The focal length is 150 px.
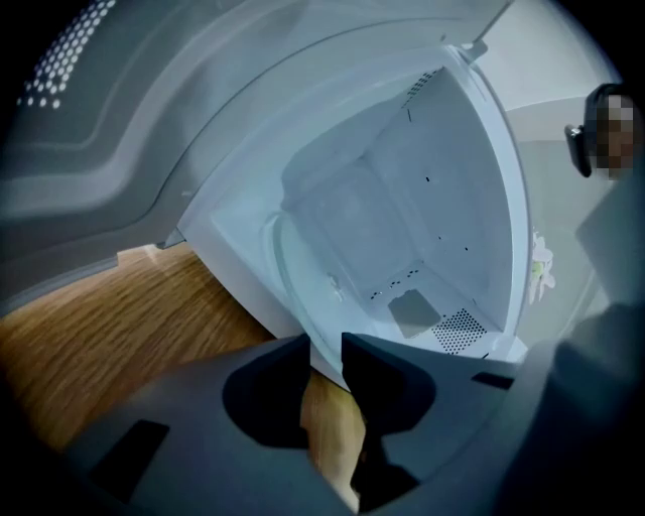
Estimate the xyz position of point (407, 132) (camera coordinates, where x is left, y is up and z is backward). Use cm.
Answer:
(-9.0, 13.3, -11.9)

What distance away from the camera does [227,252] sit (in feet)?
0.27

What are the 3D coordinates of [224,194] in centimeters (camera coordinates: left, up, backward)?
(5.2, 3.5, -7.0)

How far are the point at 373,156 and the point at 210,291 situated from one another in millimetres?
297

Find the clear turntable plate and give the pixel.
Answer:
(297, 282)

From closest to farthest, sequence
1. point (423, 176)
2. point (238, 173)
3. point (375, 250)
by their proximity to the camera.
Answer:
point (238, 173)
point (423, 176)
point (375, 250)

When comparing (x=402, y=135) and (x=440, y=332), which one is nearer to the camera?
(x=402, y=135)

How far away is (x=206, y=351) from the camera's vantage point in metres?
0.07

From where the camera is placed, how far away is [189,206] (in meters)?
0.07

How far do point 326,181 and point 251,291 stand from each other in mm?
254

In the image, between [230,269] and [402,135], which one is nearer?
[230,269]

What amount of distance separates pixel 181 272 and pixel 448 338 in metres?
0.31

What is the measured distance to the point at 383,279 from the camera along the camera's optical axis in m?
0.36

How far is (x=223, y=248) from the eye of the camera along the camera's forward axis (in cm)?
8.0

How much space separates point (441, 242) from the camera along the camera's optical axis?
22.3 cm

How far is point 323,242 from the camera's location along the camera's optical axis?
320 millimetres

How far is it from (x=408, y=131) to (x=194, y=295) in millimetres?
238

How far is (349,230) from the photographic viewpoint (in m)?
0.32
